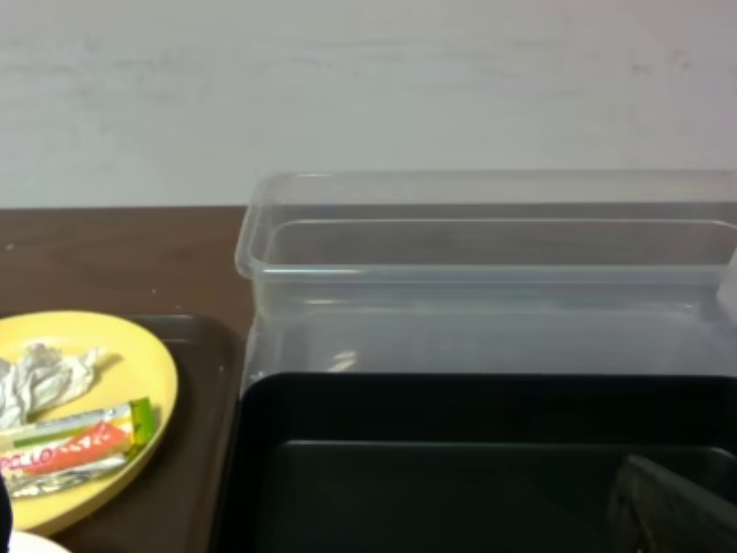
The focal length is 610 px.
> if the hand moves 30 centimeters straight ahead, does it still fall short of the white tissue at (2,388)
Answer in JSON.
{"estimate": false}
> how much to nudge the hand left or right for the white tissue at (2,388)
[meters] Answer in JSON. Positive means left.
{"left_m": 0.160}
